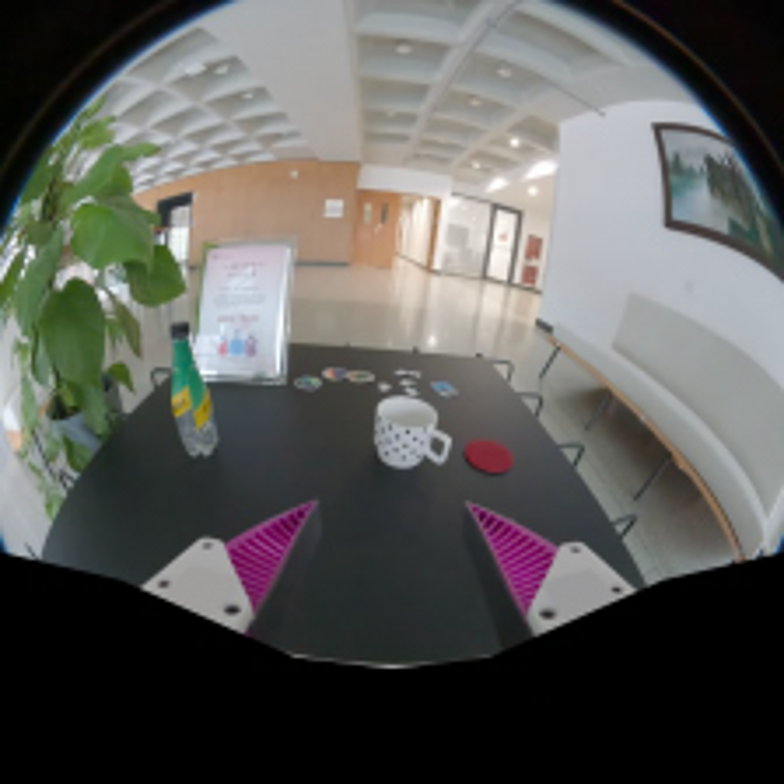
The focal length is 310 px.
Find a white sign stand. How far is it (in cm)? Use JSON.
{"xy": [243, 309], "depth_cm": 61.1}
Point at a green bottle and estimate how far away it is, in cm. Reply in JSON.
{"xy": [194, 397], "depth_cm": 36.2}
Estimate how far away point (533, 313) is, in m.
4.580
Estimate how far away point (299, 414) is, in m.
0.564
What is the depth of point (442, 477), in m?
0.458
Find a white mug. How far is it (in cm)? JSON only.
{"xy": [411, 432], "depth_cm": 42.3}
